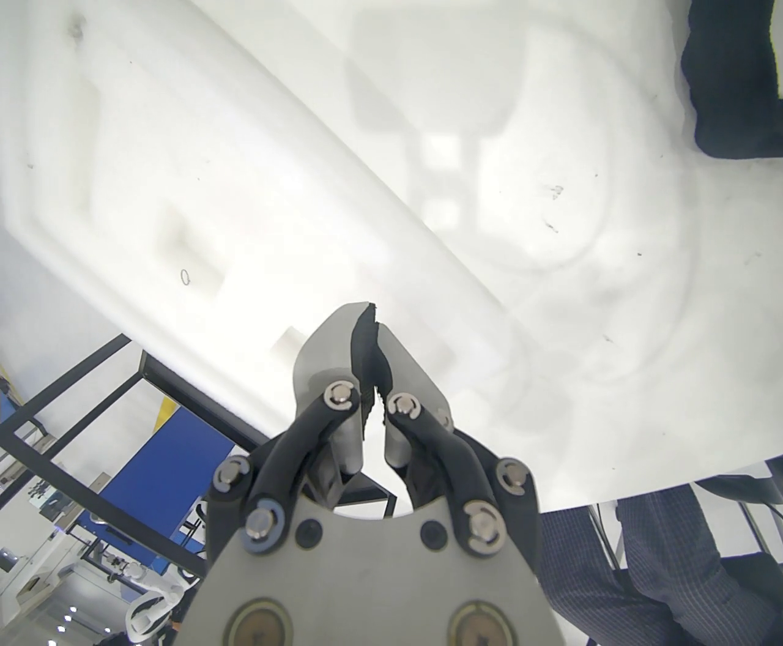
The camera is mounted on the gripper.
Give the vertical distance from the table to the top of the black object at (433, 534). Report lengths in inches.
~5.2 inches
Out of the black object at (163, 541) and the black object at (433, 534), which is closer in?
the black object at (433, 534)
